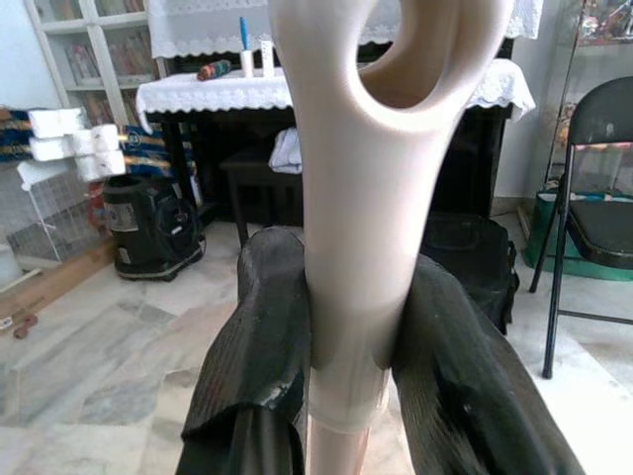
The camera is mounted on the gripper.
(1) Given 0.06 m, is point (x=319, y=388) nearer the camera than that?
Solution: No
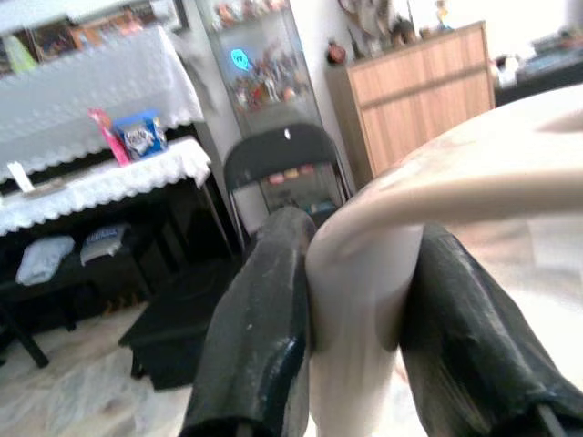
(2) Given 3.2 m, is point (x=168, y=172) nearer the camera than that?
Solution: Yes
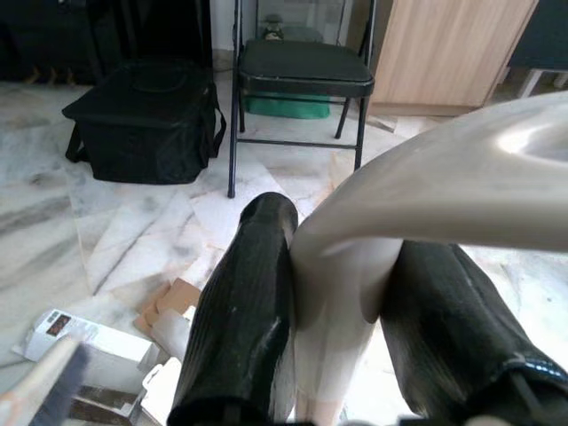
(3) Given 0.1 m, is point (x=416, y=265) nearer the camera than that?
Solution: Yes
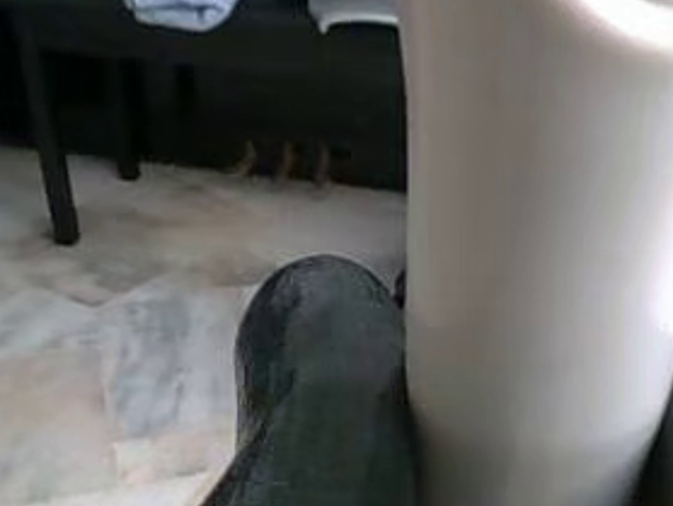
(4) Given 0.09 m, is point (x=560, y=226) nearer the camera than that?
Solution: Yes
